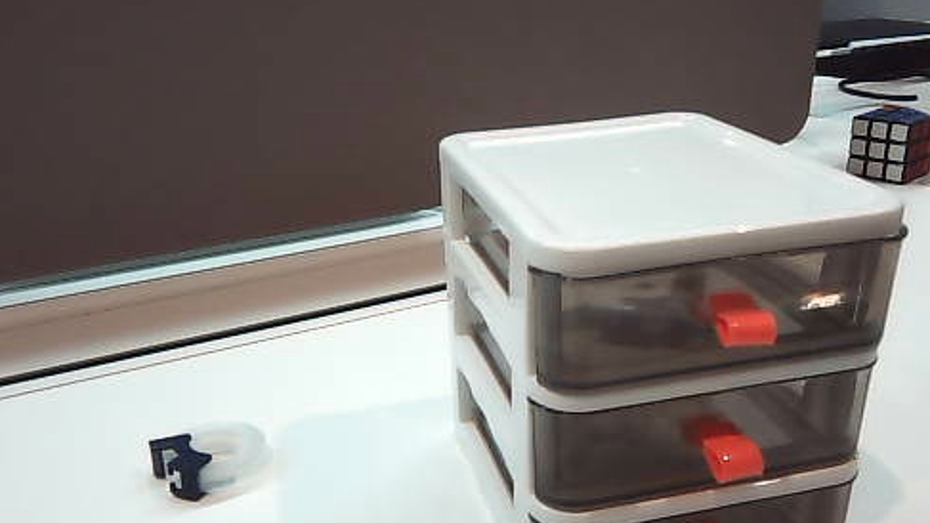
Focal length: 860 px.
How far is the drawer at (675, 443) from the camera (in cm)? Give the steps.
Real size ≈ 12.5 cm
Edges: (534, 458), (860, 425)
Apparent size = √((860 - 534)² + (458 - 425)²) = 328 px
Depth = focal length × real size / apparent size = 860 × 12.5 / 328 = 32.8 cm
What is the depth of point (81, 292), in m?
0.669
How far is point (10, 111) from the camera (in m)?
0.588
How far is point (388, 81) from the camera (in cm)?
69.1
